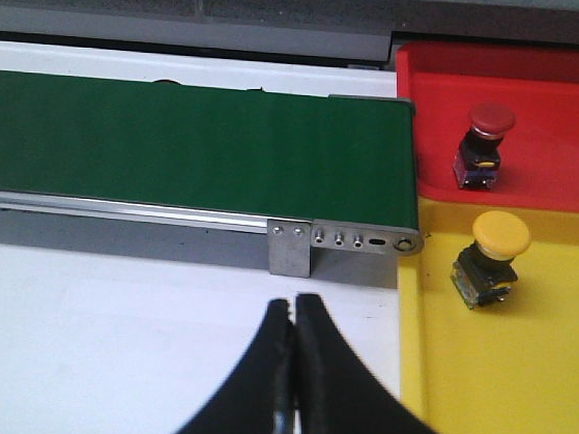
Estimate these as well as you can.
Input: Please determine whether the spot at pixel (578, 44) is closer to the camera than the spot at pixel (385, 276). Answer in JSON.
Output: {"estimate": false}
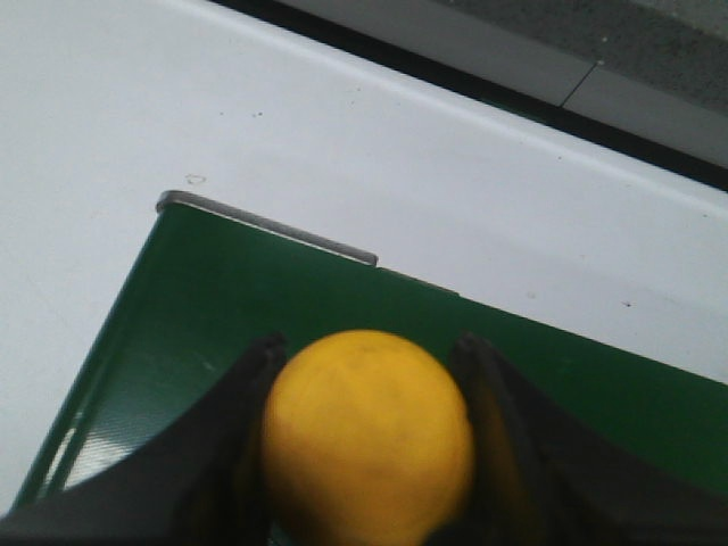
Input: Please determine whether the spot at pixel (236, 488) is closer to the camera than the spot at pixel (565, 92). Answer in JSON.
Output: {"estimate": true}
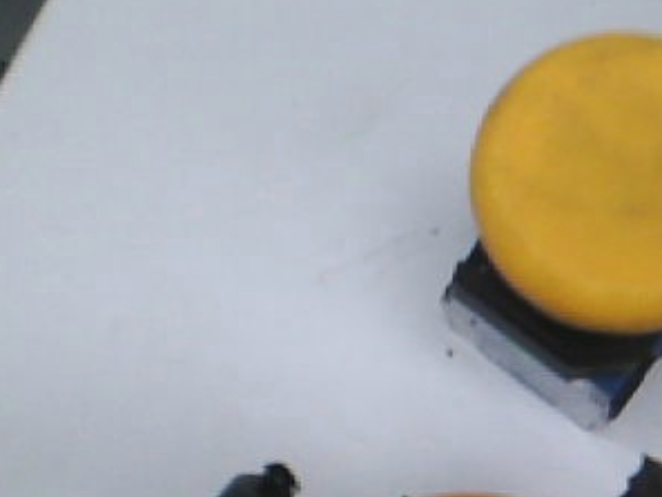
Input: Please determine whether the spot at pixel (110, 139) is closer to the camera than the spot at pixel (605, 326). Answer in JSON.
Output: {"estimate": false}
